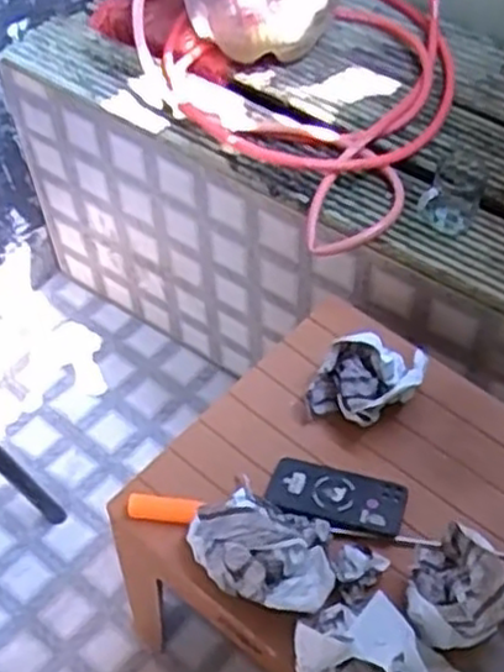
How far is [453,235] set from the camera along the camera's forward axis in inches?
48.03

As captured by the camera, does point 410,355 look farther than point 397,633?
Yes

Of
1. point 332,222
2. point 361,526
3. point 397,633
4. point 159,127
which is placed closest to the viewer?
point 397,633

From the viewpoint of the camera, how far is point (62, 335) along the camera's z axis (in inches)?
73.03

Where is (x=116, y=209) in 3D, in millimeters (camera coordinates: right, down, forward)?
(-245, -227, 1615)

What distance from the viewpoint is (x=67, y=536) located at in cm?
156.7

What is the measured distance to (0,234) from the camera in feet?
5.83

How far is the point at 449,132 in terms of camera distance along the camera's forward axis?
1.32 meters

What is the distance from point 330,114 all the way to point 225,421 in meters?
0.56

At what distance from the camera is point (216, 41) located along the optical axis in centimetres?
144.3

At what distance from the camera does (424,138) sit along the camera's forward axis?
1321 millimetres

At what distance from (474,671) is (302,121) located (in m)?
0.95

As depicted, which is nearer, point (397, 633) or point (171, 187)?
point (397, 633)

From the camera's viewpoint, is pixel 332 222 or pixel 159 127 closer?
pixel 332 222

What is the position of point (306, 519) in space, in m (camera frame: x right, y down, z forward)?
(0.067, 0.224, 1.029)

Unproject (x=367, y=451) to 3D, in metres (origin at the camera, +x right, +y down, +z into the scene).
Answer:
(0.155, 0.155, 1.131)

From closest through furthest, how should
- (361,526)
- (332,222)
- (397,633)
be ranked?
(397,633) < (361,526) < (332,222)

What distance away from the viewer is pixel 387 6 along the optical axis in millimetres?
1441

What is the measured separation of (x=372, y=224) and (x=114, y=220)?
609 mm

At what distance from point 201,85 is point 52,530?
82.0cm

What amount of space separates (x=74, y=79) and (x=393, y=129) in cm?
54.2

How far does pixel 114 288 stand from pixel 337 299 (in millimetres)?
688

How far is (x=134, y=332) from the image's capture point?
1.85 m
